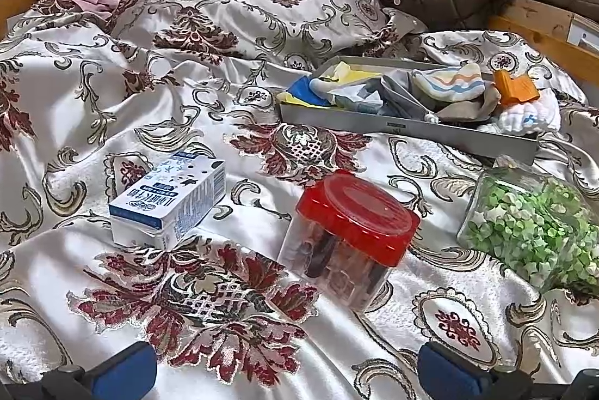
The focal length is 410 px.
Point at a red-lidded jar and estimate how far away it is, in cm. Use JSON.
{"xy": [350, 240], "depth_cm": 26.9}
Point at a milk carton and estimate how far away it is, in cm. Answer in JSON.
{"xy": [168, 207], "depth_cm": 30.8}
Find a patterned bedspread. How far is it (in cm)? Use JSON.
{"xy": [10, 220], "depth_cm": 26.5}
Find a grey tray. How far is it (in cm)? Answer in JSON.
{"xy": [407, 127], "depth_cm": 49.9}
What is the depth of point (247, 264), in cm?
28.9
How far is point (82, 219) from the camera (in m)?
0.319
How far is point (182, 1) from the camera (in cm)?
70.8
